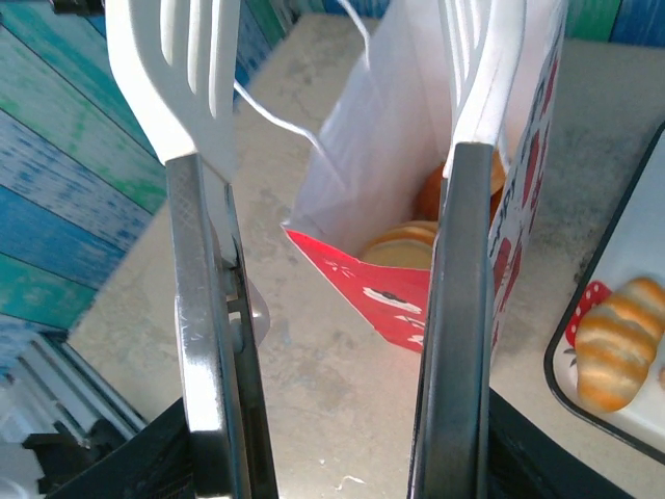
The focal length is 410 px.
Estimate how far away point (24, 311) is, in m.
0.621
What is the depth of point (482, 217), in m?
0.066
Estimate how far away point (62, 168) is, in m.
0.586
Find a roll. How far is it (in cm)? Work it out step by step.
Location: (613, 343)
Edge pixels: (619, 287), (619, 409)
Size in the image = 409 − 287 = 122 px
Actual size ≈ 10.9 cm
Distance from the camera = focal length × actual size / size in the image = 410 × 10.9 / 122 = 36.6 cm
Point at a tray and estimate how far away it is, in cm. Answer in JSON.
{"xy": [639, 234], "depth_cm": 40.7}
